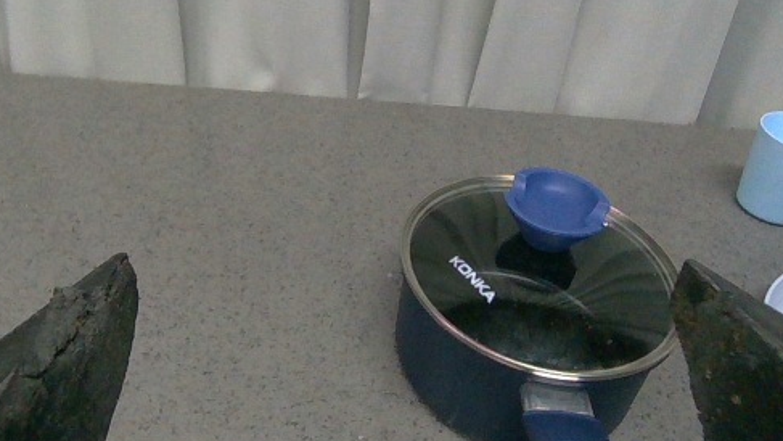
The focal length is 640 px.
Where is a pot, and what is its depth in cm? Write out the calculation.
Position in the image: (528, 345)
Edges: (397, 331), (647, 374)
Size in pixels = √((647 − 397)² + (374 − 331)²) = 254 px
True size ≈ 14.2 cm
Distance = focal length × true size / size in pixels = 640 × 14.2 / 254 = 35.8 cm
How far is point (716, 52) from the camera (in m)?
0.692
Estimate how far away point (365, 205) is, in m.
0.570
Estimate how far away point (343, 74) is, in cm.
71.4
